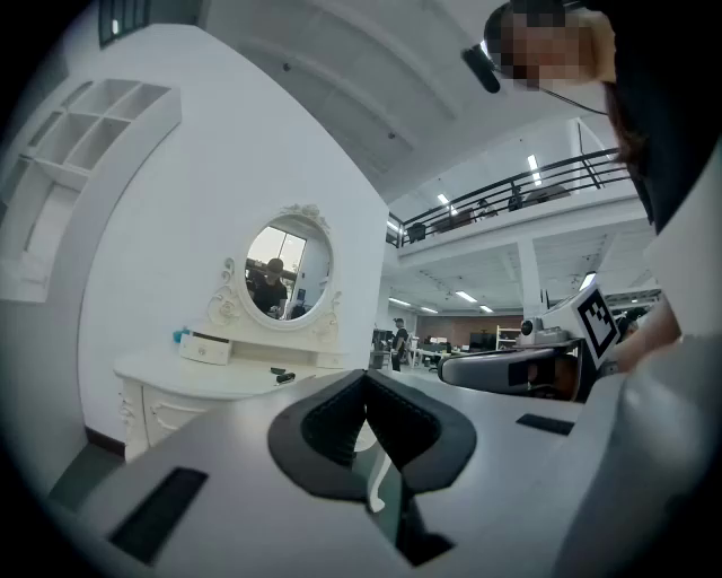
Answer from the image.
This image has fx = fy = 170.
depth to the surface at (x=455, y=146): 118 in
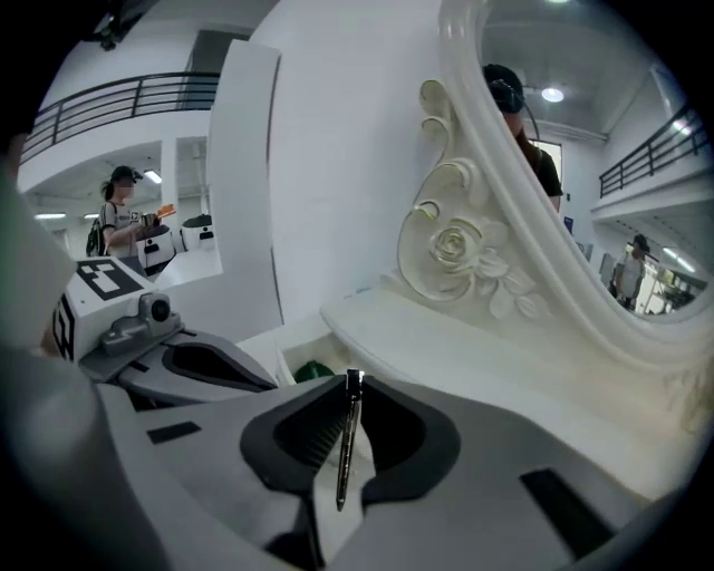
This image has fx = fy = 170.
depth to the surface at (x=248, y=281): 29 in
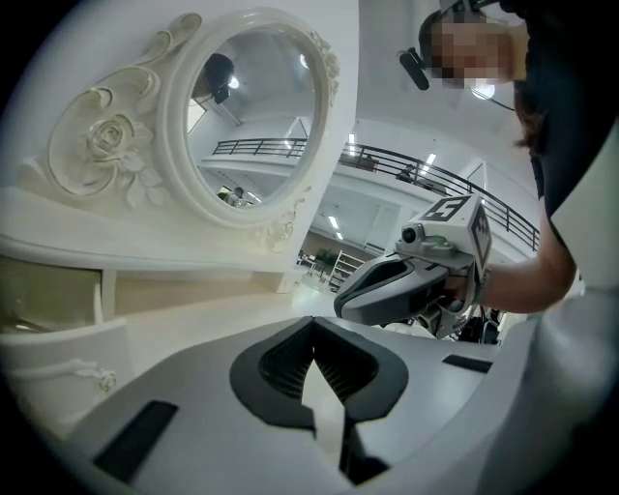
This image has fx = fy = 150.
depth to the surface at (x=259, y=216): 16 in
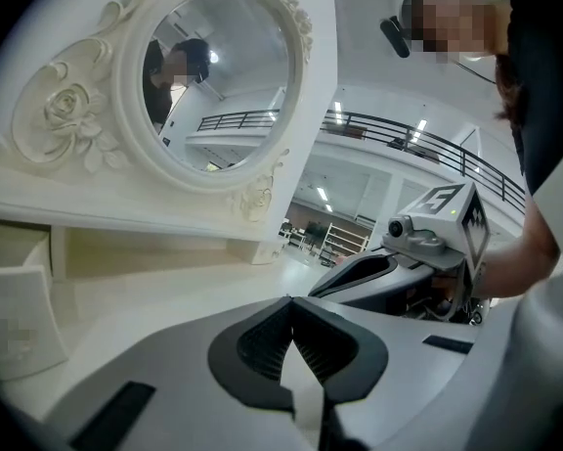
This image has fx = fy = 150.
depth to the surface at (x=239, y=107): 167 in
